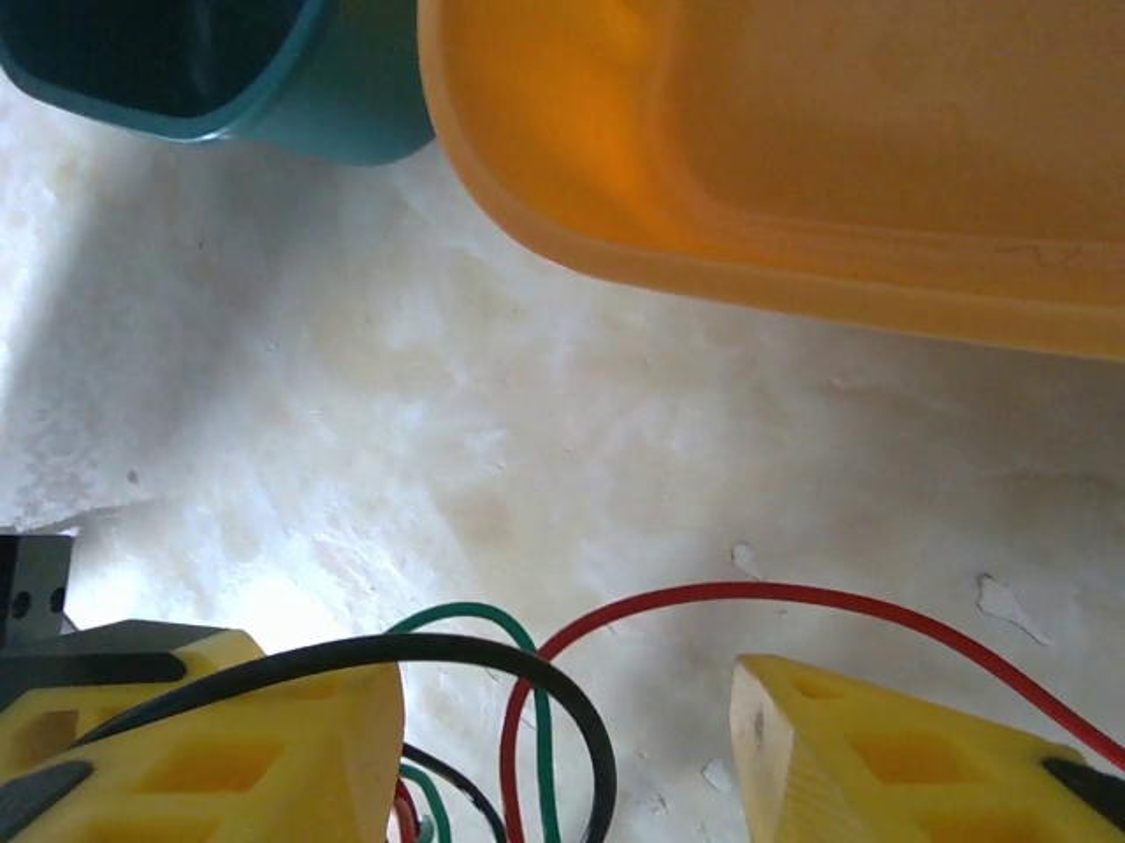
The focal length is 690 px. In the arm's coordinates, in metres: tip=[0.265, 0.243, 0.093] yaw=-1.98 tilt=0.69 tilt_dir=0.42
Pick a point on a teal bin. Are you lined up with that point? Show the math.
Teal bin: pixel (313, 78)
Where the gripper would land if lowered vertically: (745, 575)
Offset right in the picture: about -0.074 m
Offset up in the picture: about 0.110 m
Picture right, in the arm's axes = (cos(yaw), sin(yaw)) = (cos(-1.98), sin(-1.98)) = (-0.398, -0.917)
Picture up, in the arm's axes = (-sin(yaw), cos(yaw)) = (0.917, -0.398)
Move = offset right * picture right + offset up * picture up = -0.074 * (-0.398, -0.917) + 0.110 * (0.917, -0.398) = (0.130, 0.024) m
Goal = tip + move = (0.265, 0.243) + (0.130, 0.024) = (0.395, 0.267) m
Length of the move = sqrt(0.130^2 + 0.024^2) = 0.132 m
Lined up (within 0.02 m)? 0.132 >= 0.02, so no
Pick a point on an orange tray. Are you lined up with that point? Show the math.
Orange tray: pixel (865, 162)
Where the gripper would land if lowered vertically: (745, 575)
Offset right in the picture: about 0.027 m
Offset up in the picture: about 0.091 m
Picture right, in the arm's axes = (cos(yaw), sin(yaw)) = (cos(-1.98), sin(-1.98)) = (-0.398, -0.917)
Picture up, in the arm's axes = (-sin(yaw), cos(yaw)) = (0.917, -0.398)
Move = offset right * picture right + offset up * picture up = 0.027 * (-0.398, -0.917) + 0.091 * (0.917, -0.398) = (0.073, -0.061) m
Goal = tip + move = (0.265, 0.243) + (0.073, -0.061) = (0.338, 0.182) m
Length of the move = sqrt(0.073^2 + (-0.061)^2) = 0.095 m
Lined up (within 0.02 m)? 0.095 >= 0.02, so no
